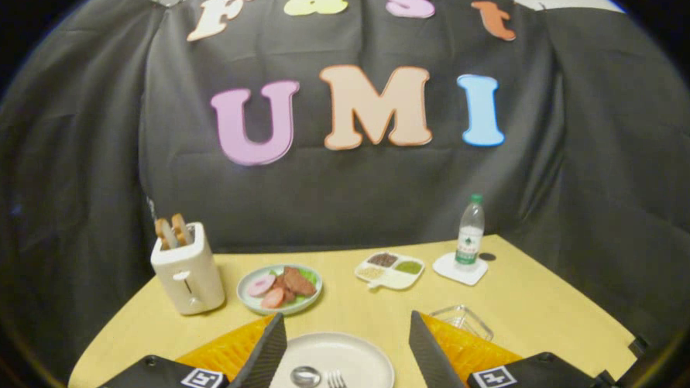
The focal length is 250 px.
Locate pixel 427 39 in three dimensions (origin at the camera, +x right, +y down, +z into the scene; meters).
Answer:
(0.280, -0.636, 0.704)

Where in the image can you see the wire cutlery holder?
(461,319)

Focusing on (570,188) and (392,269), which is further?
(570,188)

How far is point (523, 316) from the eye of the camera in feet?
1.213

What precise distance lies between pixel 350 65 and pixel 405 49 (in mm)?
203

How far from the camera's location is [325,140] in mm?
777

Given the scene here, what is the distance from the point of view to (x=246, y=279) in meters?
0.575

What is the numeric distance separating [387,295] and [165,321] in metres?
0.531

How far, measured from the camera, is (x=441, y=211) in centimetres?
85.3

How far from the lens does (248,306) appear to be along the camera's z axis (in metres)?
0.462

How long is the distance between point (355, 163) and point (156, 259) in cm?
63.7

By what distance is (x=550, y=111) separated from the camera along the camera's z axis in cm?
73.9

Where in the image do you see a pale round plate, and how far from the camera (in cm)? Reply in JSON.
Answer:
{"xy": [357, 365], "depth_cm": 31.0}

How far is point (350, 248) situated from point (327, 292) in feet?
1.054

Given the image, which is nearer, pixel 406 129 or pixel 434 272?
pixel 434 272

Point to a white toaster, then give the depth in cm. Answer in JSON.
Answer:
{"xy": [188, 276], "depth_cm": 41.7}

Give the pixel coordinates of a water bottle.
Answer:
(470, 231)

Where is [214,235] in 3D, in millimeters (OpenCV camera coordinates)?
(-480, 161, 830)

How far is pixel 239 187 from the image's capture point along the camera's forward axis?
0.796m

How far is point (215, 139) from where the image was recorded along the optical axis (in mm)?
753

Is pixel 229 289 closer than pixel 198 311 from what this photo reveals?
No
